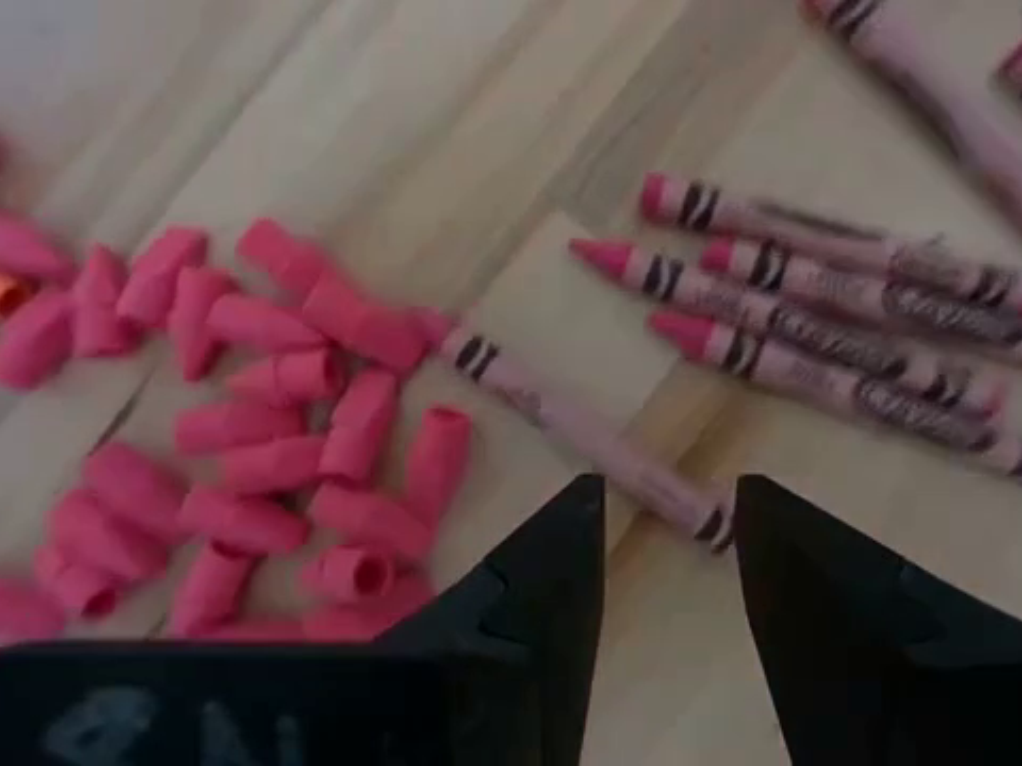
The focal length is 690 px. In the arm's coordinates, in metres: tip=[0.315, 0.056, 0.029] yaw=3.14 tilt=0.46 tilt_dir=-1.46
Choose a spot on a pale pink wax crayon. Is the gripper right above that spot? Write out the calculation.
Pale pink wax crayon: at (558, 415)
Going straight down, the gripper lands at: (672, 498)
Gap right in the picture ≈ -0.024 m
Gap up in the picture ≈ 0.017 m
Picture right, in the arm's axes = (cos(yaw), sin(yaw)) = (cos(3.14), sin(3.14)) = (-1.000, 0.002)
Picture up, in the arm's axes = (-sin(yaw), cos(yaw)) = (-0.002, -1.000)
Move = gap right × picture right + gap up × picture up = -0.024 × (-1.000, 0.002) + 0.017 × (-0.002, -1.000) = (0.024, -0.017) m
New position = tip + move = (0.315, 0.056) + (0.024, -0.017) = (0.339, 0.039) m
Length of the move = √(0.024² + (-0.017)²) = 0.029 m
Lined up (within 0.02 m)? 0.029 ≥ 0.02, so no
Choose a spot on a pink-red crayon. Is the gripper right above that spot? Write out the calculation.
Pink-red crayon: at (716, 343)
Going straight down, the gripper lands at: (672, 498)
Gap right in the picture ≈ 0.009 m
Gap up in the picture ≈ 0.031 m
Picture right, in the arm's axes = (cos(yaw), sin(yaw)) = (cos(3.14), sin(3.14)) = (-1.000, 0.002)
Picture up, in the arm's axes = (-sin(yaw), cos(yaw)) = (-0.002, -1.000)
Move = gap right × picture right + gap up × picture up = 0.009 × (-1.000, 0.002) + 0.031 × (-0.002, -1.000) = (-0.009, -0.031) m
New position = tip + move = (0.315, 0.056) + (-0.009, -0.031) = (0.306, 0.025) m
Length of the move = √((-0.009)² + (-0.031)²) = 0.032 m
Lined up (within 0.02 m)? 0.032 ≥ 0.02, so no
